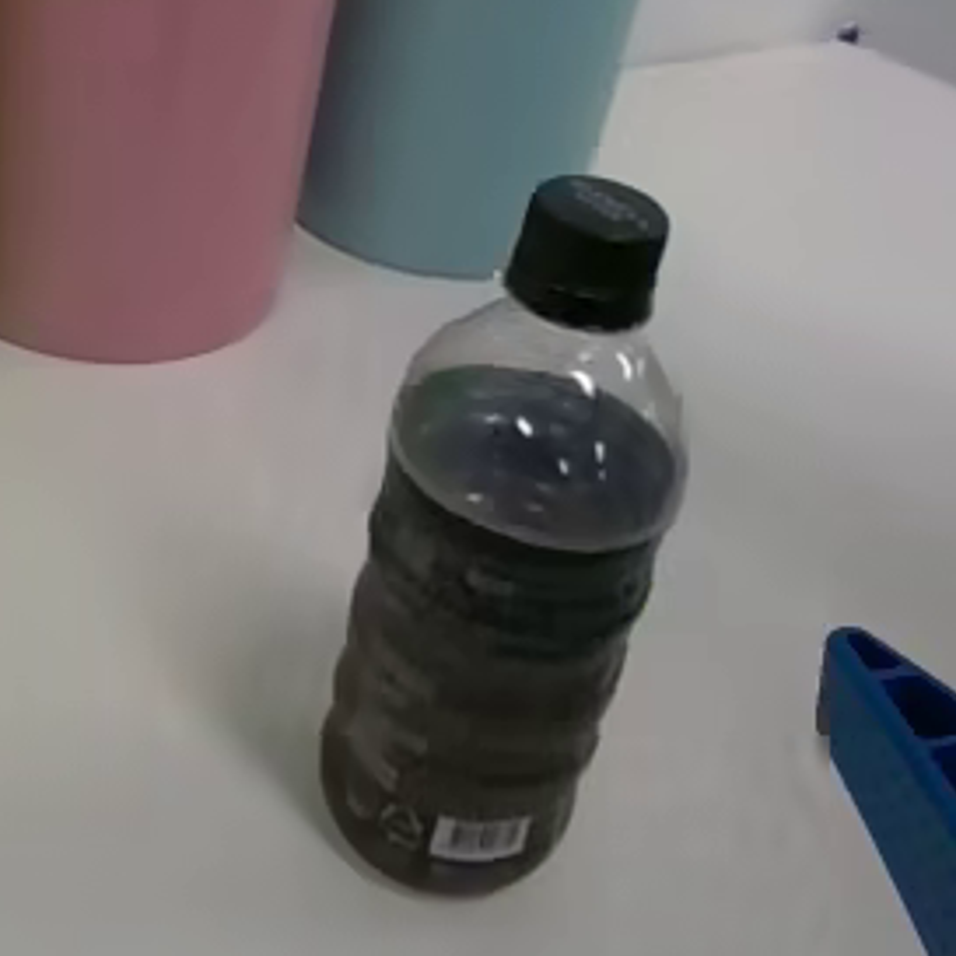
[request] would the bottle be more than 10 centimetres across
[reply] nope
